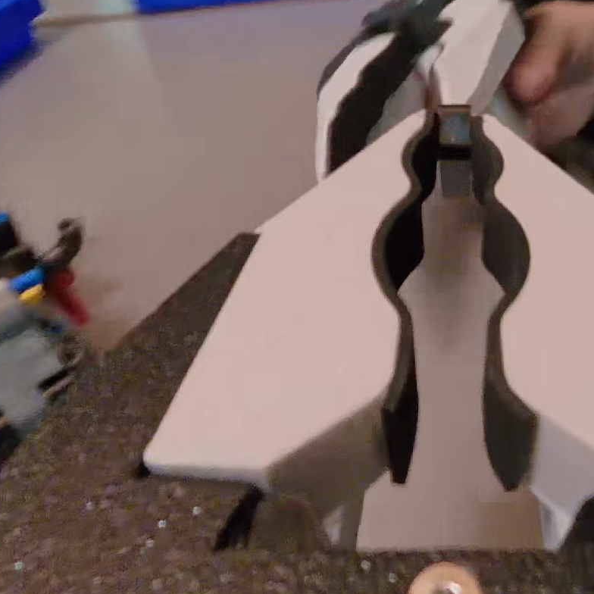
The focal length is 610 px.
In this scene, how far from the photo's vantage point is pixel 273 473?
70mm

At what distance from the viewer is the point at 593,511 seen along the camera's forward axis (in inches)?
2.32

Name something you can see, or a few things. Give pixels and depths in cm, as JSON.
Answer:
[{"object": "small black plastic lego beam", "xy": [453, 146], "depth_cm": 12.7}, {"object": "grey counter", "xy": [164, 111], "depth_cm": 48.8}]

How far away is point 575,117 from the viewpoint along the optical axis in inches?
9.75

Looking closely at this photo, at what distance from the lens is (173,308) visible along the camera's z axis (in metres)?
0.091

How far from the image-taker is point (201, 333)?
0.087 meters

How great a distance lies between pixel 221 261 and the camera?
0.097 m

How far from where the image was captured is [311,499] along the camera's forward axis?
0.241 ft

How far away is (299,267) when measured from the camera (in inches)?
3.69
